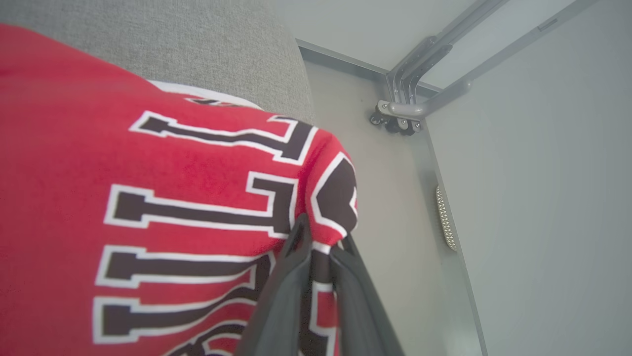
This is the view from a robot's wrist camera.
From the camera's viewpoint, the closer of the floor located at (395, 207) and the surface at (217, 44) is the surface at (217, 44).
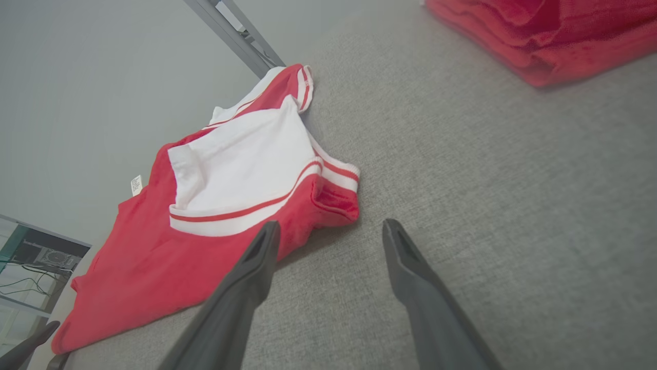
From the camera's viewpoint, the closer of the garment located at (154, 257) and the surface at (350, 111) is the surface at (350, 111).
